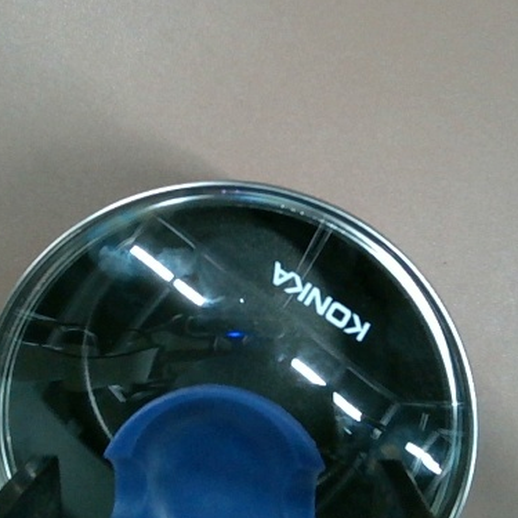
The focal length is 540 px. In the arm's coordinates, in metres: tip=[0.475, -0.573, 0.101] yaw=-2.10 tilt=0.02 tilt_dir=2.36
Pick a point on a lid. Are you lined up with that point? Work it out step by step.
Lid: at (257, 289)
Where the gripper would land: (218, 490)
Error right in the image: about 0.013 m
Error up in the image: about 0.059 m
Image right, in the arm's axes = (cos(yaw), sin(yaw)) = (cos(-2.10), sin(-2.10)) = (-0.505, -0.863)
Image up, in the arm's axes = (-sin(yaw), cos(yaw)) = (0.863, -0.505)
Move = error right * image right + error up * image up = 0.013 * (-0.505, -0.863) + 0.059 * (0.863, -0.505) = (0.044, -0.041) m
New position = tip + move = (0.475, -0.573) + (0.044, -0.041) = (0.519, -0.614) m
Length of the move = sqrt(0.044^2 + (-0.041)^2) = 0.060 m
Lined up (within 0.02 m)? 0.060 >= 0.02, so no
